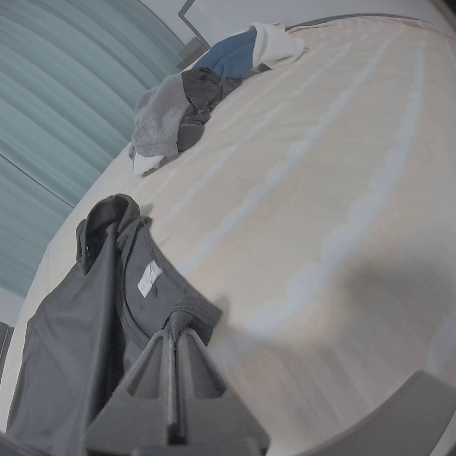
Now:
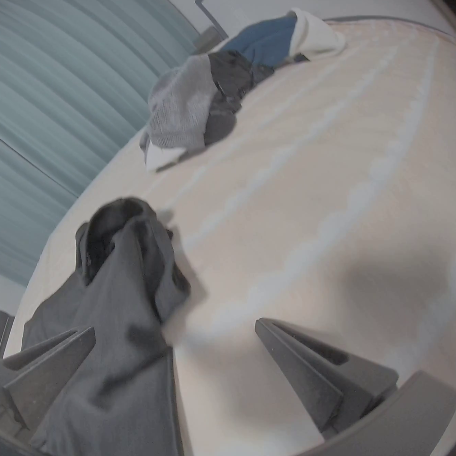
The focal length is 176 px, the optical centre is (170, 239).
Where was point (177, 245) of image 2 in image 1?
[152, 228]
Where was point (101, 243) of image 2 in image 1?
[97, 235]
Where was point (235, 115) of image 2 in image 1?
[204, 125]
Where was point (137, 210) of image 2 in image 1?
[125, 204]
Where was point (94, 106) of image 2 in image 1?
[87, 119]
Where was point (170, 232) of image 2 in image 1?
[149, 220]
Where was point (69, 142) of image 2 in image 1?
[64, 155]
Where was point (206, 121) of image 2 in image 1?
[177, 132]
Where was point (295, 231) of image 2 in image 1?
[228, 203]
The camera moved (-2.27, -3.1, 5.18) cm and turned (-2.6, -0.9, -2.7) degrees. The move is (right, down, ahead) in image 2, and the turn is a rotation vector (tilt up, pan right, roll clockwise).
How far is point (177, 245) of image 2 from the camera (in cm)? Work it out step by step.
Same point in image 1: (152, 228)
Lens distortion: small
Without the rotation = (152, 228) rotated by (2.6, 0.9, 2.7) degrees = (155, 219)
Shift in y = 219 - 245 = -26 px
Pixels from centre = 219 - 239 = -20 px
Depth = (focal length · move down - pixels from centre · move ahead) / shift = (176 · (-3.1) - (-20) · 5.18) / (-26) = (-545.6 - (-103.6)) / (-26) = -442 / (-26) = 17.0 cm
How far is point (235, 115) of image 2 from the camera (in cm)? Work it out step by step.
Same point in image 1: (204, 125)
Lens distortion: too large to triangulate
Depth by eye ≈ 23.9 cm
